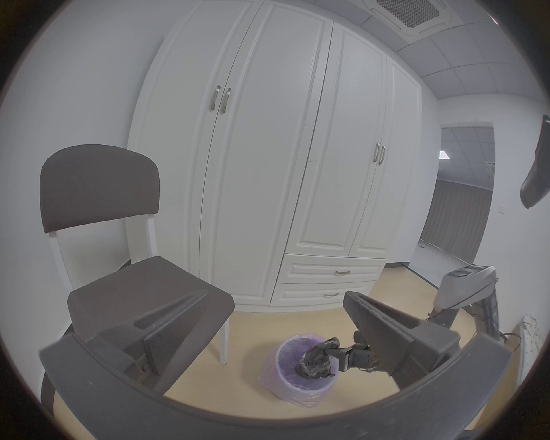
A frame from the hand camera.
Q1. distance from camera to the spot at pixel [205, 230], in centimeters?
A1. The spot at pixel [205, 230] sits about 61.0 centimeters away.

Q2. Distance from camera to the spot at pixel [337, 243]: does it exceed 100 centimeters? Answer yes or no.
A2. No.

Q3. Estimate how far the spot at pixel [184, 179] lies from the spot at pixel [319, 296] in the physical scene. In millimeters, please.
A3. Around 982 millimeters.

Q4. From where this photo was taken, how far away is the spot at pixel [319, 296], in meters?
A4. Depth: 0.865 meters.

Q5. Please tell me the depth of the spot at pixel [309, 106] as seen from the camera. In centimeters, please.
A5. Depth: 52.5 centimeters.

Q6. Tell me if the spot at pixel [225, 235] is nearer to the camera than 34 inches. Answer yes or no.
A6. Yes.

